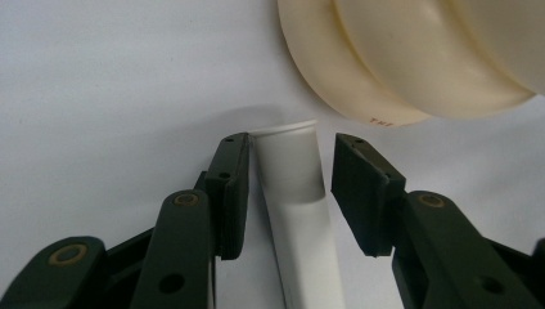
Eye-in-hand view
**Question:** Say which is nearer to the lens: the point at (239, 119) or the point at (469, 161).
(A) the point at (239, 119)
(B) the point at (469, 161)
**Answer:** A

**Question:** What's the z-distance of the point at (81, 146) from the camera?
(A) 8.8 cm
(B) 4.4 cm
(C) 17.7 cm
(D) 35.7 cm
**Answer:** A

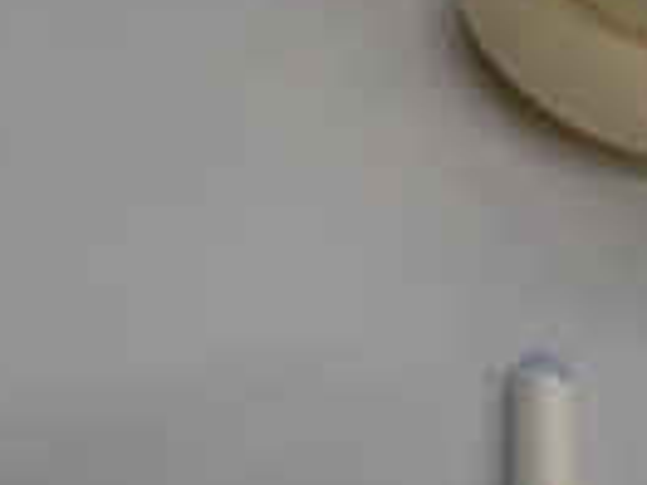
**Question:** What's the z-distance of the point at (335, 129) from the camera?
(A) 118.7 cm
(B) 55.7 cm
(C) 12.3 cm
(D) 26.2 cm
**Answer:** D

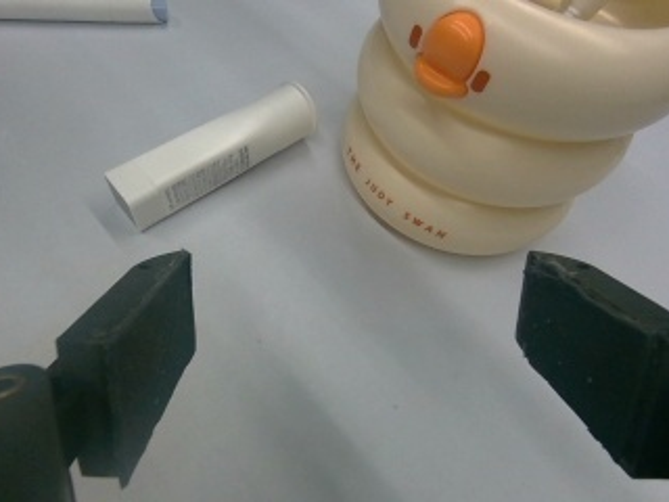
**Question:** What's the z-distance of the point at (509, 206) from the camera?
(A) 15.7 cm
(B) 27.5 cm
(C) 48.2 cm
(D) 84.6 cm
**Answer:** A

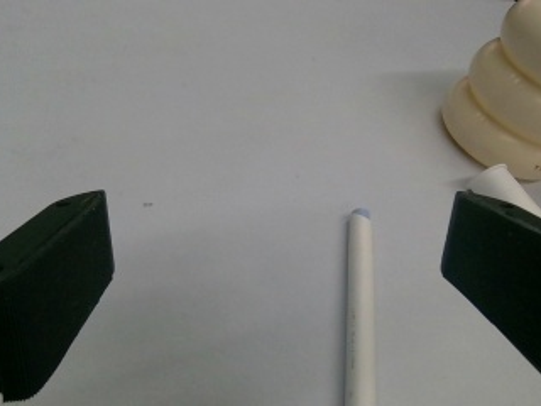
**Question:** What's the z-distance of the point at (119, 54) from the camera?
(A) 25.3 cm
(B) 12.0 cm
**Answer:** A

